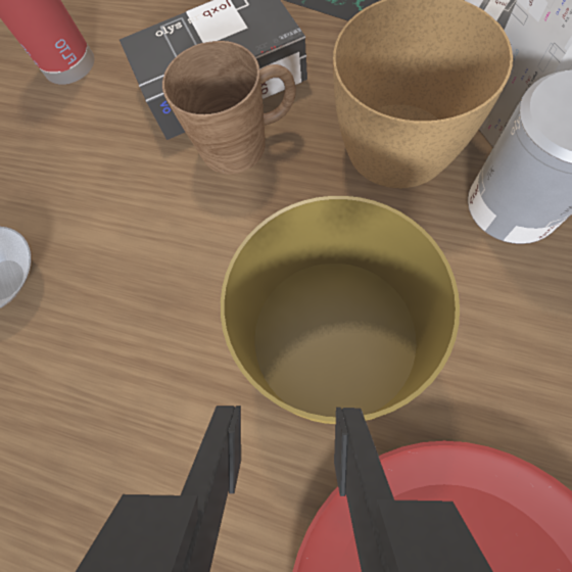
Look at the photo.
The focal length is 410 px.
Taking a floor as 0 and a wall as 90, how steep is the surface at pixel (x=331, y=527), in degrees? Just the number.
26
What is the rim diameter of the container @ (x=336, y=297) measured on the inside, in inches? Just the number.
5.1
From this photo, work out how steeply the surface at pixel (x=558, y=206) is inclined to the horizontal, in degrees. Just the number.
90
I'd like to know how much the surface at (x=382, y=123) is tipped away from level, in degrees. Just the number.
89
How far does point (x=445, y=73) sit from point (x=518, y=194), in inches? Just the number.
5.6
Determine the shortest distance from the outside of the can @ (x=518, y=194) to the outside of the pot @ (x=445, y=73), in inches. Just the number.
0.6
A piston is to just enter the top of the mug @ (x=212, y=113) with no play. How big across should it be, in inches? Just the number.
2.9
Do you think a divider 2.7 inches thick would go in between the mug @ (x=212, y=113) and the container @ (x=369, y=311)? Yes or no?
yes
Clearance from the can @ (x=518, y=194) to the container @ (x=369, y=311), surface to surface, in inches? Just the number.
3.4
